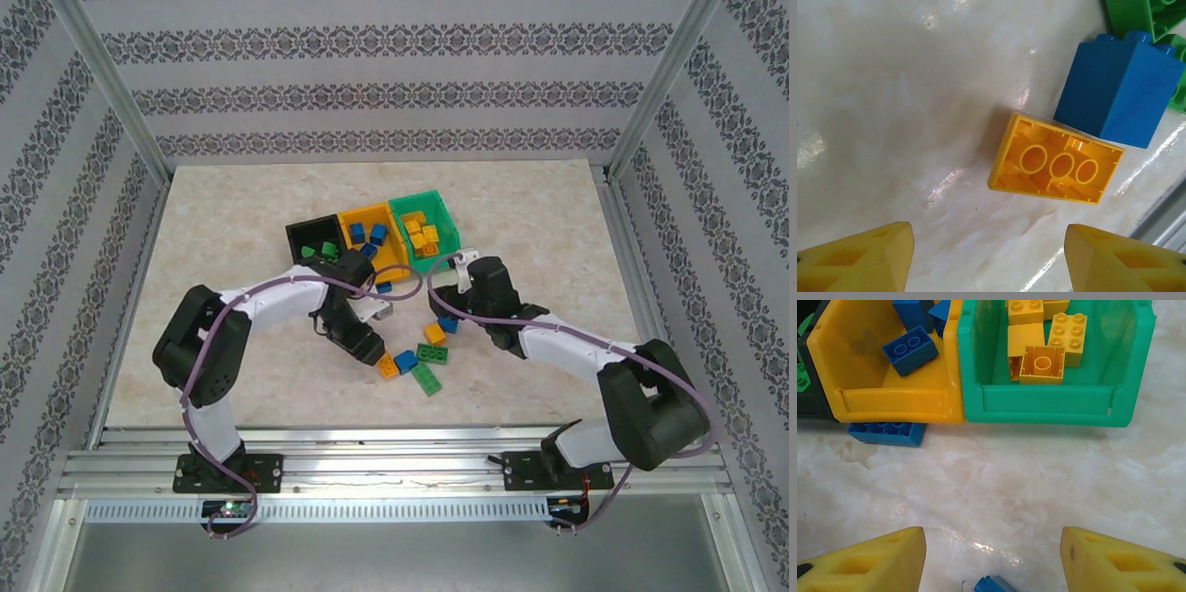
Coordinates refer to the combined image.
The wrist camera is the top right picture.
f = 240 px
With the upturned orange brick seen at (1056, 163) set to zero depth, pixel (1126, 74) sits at -23 millimetres.
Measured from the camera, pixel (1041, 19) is 102 millimetres away.
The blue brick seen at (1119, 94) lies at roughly 91 millimetres from the camera.
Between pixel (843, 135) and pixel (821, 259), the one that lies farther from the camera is pixel (843, 135).
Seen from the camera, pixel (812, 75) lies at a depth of 81 millimetres.
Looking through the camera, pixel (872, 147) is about 96 millimetres away.
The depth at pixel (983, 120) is 110 millimetres.
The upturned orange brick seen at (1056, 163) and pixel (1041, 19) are 64 millimetres apart.
